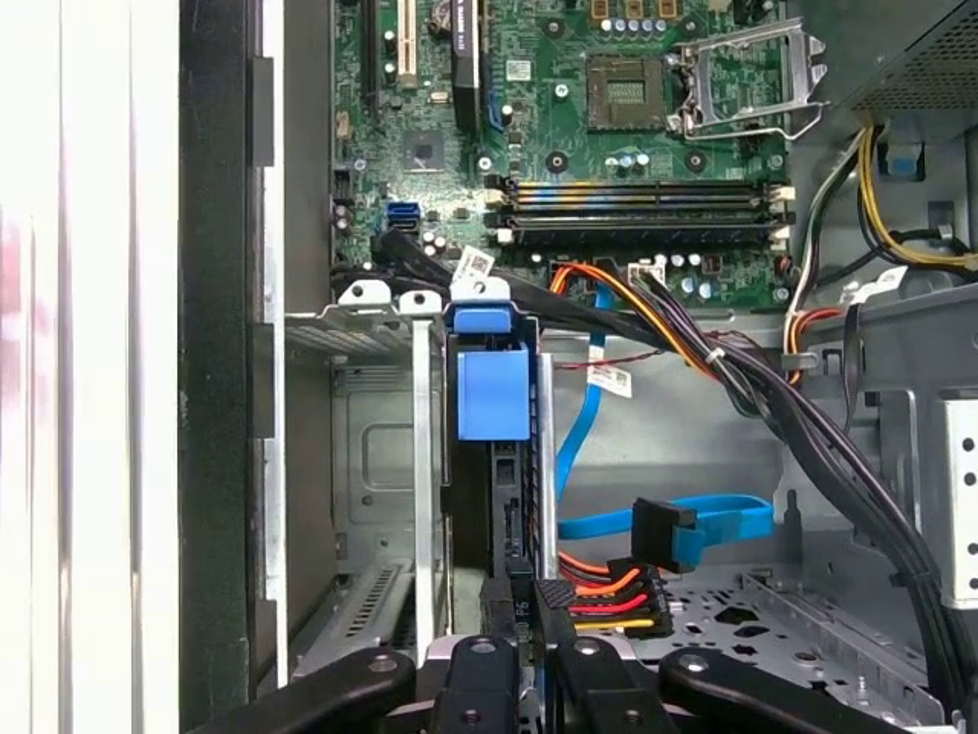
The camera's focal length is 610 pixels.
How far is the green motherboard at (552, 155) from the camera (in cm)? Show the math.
Actual span ≈ 24.4 cm
Opposite edges: (335, 155), (786, 155)
Span in pixels = 786 - 335 = 451 px
Depth = focal length × actual span / span in pixels = 610 × 24.4 / 451 = 33.0 cm
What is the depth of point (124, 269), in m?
0.341
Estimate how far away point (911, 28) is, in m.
0.243
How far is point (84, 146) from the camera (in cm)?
34.4
